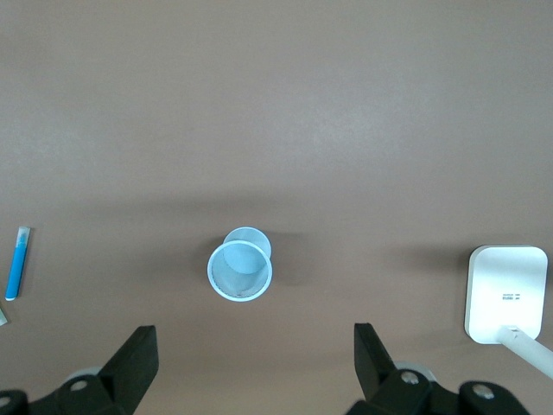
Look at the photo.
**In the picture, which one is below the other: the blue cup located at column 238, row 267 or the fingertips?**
the fingertips

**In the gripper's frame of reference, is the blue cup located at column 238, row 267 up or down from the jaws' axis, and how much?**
down by 8.4 centimeters

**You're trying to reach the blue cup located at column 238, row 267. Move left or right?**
left

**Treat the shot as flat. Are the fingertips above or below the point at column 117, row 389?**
above

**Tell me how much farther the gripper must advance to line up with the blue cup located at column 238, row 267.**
about 39.0 centimeters

